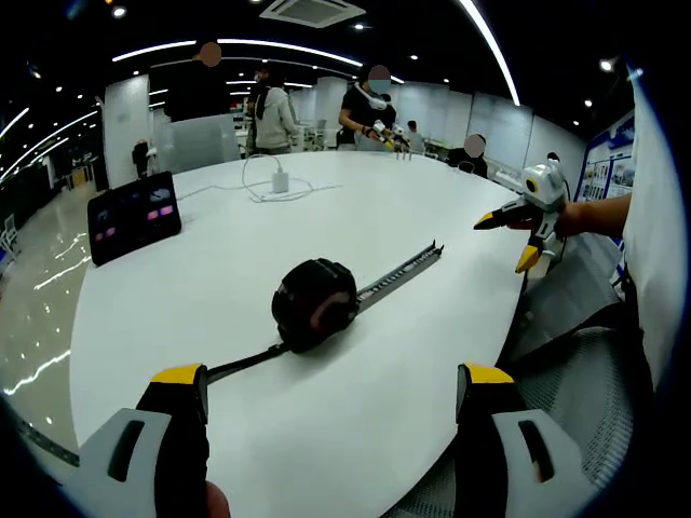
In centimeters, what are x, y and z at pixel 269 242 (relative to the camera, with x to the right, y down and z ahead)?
(-12.2, -3.6, 38.8)

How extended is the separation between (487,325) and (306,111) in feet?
23.274

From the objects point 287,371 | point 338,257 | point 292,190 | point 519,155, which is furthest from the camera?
point 519,155

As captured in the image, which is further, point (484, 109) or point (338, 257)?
point (484, 109)

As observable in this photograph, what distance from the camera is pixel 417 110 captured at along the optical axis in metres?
5.265

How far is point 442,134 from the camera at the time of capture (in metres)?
5.081

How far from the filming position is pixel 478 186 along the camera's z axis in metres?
1.118

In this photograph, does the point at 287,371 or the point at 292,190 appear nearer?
the point at 287,371

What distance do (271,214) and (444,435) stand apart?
49.3 cm

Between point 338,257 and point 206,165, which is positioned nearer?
point 338,257

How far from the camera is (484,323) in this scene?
0.272 meters

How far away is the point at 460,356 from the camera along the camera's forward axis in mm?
228

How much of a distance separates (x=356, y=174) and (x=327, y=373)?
0.795 m

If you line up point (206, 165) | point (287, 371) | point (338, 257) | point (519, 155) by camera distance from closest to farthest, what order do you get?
point (287, 371)
point (338, 257)
point (206, 165)
point (519, 155)

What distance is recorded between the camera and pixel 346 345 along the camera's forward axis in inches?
9.27

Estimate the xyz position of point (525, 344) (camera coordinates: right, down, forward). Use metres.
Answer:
(0.270, 0.119, 0.234)

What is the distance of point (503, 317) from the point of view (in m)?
0.280

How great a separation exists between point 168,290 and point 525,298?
1.978ft

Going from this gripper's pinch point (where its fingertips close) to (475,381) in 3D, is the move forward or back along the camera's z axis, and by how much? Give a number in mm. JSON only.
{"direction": "back", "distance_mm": 34}

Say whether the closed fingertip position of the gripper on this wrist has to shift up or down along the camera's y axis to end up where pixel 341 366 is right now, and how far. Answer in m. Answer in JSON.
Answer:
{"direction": "down", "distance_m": 0.046}

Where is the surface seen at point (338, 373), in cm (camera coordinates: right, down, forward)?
(0.0, 10.9, 20.7)

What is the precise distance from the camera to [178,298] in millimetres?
258

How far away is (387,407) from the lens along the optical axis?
179 millimetres

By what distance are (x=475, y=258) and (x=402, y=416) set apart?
36.6 centimetres

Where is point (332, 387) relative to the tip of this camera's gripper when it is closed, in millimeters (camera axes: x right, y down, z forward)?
(-10, 60, 78)

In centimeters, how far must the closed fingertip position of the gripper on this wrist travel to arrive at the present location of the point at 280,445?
11.0

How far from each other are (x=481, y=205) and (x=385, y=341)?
79.8 centimetres
